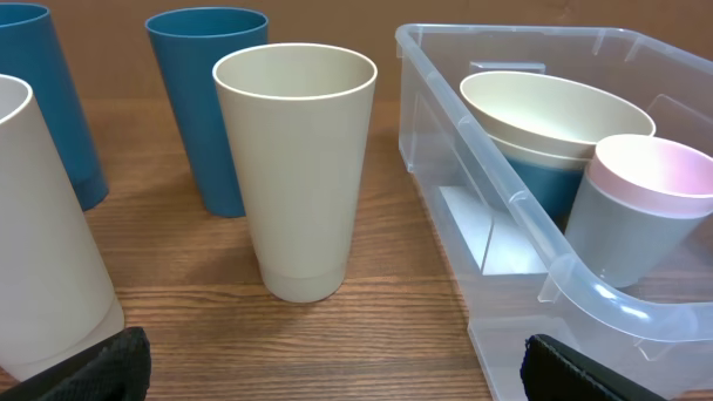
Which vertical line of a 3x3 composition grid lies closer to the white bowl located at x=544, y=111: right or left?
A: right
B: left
A

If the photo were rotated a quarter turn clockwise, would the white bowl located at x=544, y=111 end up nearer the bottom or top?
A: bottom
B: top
A

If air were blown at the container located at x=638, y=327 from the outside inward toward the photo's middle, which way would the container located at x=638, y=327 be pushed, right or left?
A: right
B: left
B

